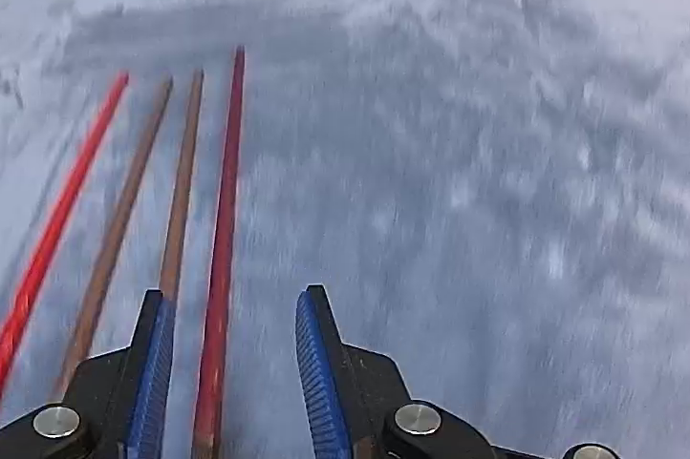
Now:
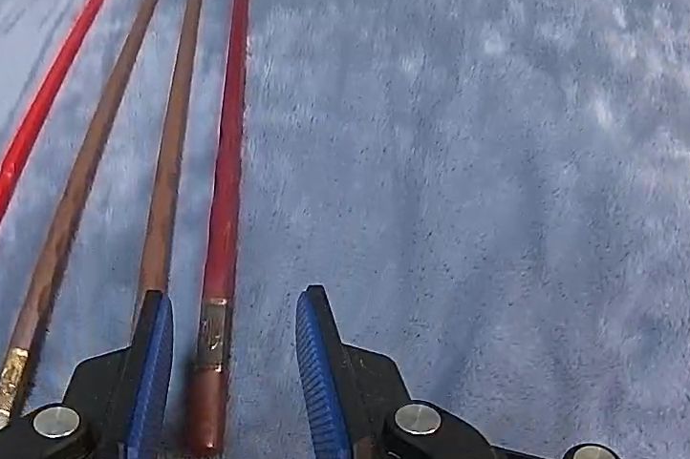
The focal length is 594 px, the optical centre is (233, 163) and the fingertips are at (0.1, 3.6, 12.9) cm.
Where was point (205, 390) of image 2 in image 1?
out of view
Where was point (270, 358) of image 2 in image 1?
out of view
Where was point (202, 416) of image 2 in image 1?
out of view
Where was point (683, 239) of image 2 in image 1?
[614, 385]
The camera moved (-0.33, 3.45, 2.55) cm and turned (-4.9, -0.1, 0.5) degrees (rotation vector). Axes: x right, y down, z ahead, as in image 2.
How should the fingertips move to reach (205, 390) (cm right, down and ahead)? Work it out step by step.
In image 1: out of view, so can't triangulate
Depth ≈ 13.5 cm
Right of the camera ≈ -0.6 cm
Down from the camera ≈ 5.4 cm
From the fingertips = (right, down, depth) - fingertips = (-0.6, 5.4, 13.5) - (0.1, 3.6, 12.9) = (-0.7, 1.8, 0.6) cm
Would the fingertips close on that exact spot? no
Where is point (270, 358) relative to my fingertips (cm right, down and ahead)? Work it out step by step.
In image 1: out of view, so can't triangulate
Depth ≈ 14.0 cm
Right of the camera ≈ 0.9 cm
Down from the camera ≈ 4.8 cm
From the fingertips = (right, down, depth) - fingertips = (0.9, 4.8, 14.0) - (0.1, 3.6, 12.9) = (0.8, 1.2, 1.1) cm
Would the fingertips close on that exact spot? maybe
